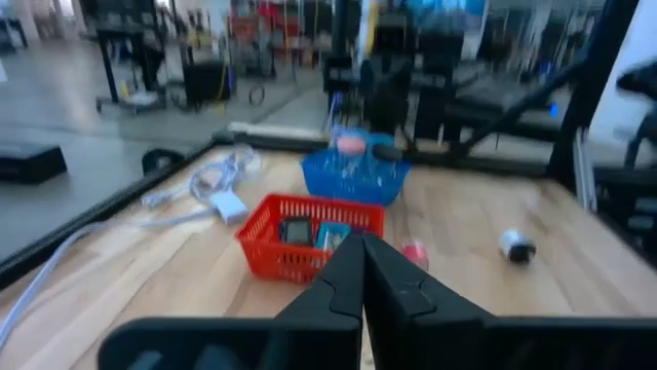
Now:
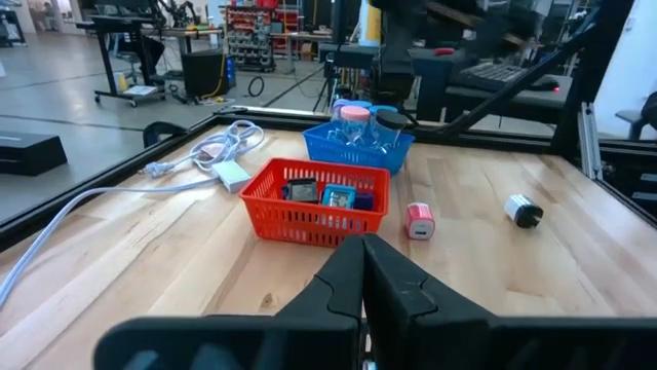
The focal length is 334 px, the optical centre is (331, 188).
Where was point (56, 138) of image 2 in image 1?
[57, 148]
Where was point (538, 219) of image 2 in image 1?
[531, 254]
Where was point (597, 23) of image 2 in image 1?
[590, 55]
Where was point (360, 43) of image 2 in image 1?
[359, 62]
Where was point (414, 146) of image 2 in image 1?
[411, 172]
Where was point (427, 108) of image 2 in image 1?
[425, 127]
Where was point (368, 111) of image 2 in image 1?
[363, 143]
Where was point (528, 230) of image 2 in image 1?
[521, 266]
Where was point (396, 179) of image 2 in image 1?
[392, 209]
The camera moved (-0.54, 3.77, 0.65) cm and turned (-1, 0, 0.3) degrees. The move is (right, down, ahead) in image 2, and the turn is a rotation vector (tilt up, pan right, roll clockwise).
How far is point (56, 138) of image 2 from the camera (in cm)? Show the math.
Match in image 1: (57, 148)
Lens distortion: small
Without the rotation = (57, 148) rotated by (1, 0, -0.3) degrees = (56, 144)
Disparity in y = 144 - 138 = 6 px, too small to triangulate
Depth ≈ 253.6 cm
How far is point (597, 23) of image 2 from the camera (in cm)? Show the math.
Match in image 1: (590, 55)
Lens distortion: small
Without the rotation = (590, 55) rotated by (1, 0, -0.3) degrees = (591, 47)
Disparity in y = 47 - 23 = 24 px
Pixels from centre = 47 - 188 = -141 px
Depth = (focal length * move down - pixels from centre * move ahead) / disparity = (334 * 3.77 - (-141) * 0.65) / 24 = (1259.18 - (-91.65)) / 24 = 1350.83 / 24 = 56.3 cm
